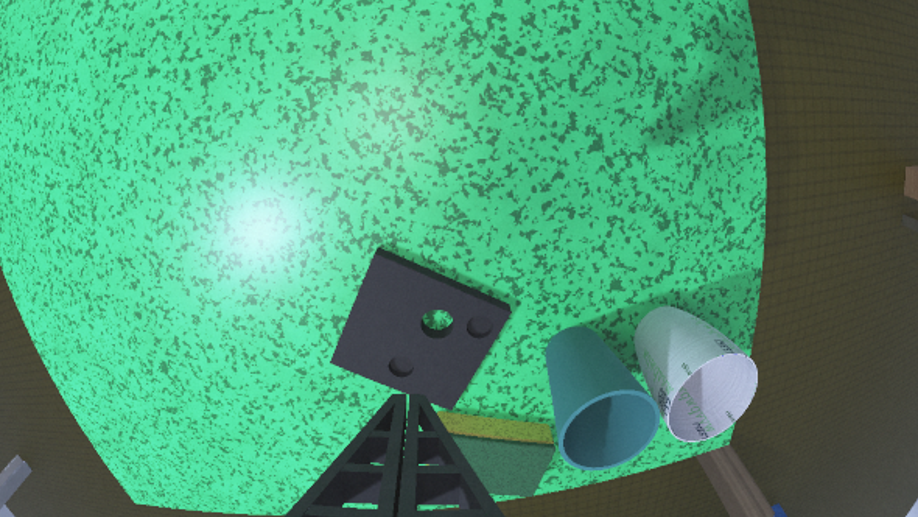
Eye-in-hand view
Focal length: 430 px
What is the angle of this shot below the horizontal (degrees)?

71

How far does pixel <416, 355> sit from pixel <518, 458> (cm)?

12.3

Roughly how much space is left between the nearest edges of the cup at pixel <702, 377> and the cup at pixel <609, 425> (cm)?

0.8

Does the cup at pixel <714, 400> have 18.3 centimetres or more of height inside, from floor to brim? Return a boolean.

False

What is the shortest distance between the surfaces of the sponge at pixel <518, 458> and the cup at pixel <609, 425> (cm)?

4.7

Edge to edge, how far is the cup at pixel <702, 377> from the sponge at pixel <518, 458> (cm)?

9.1

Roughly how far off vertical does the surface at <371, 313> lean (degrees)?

90

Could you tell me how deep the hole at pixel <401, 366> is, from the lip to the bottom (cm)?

0.7

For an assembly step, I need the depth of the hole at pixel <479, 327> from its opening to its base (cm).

0.6

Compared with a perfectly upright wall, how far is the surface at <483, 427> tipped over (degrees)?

1

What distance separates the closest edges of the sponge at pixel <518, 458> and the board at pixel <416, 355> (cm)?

1.1

